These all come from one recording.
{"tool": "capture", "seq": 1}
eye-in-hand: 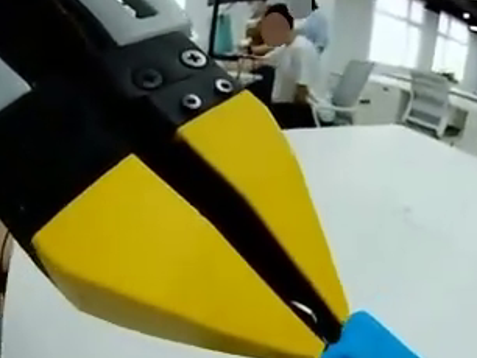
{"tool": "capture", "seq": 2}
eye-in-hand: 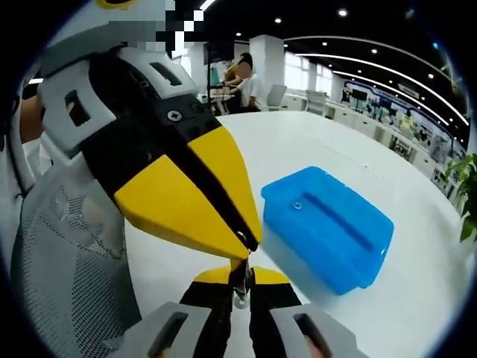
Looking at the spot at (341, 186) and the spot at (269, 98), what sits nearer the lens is the spot at (341, 186).
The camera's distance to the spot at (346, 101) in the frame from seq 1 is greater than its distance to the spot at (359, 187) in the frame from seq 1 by 1.49 m.
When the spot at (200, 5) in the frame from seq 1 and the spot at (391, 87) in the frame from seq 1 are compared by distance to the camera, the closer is the spot at (391, 87) in the frame from seq 1.
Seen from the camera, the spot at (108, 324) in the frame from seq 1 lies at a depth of 0.28 m.
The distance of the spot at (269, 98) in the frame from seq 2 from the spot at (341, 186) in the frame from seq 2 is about 2.06 m.
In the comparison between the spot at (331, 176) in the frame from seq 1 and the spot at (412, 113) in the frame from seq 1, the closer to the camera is the spot at (331, 176) in the frame from seq 1.
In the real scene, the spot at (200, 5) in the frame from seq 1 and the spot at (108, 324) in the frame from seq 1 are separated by 4.28 m, point to point.
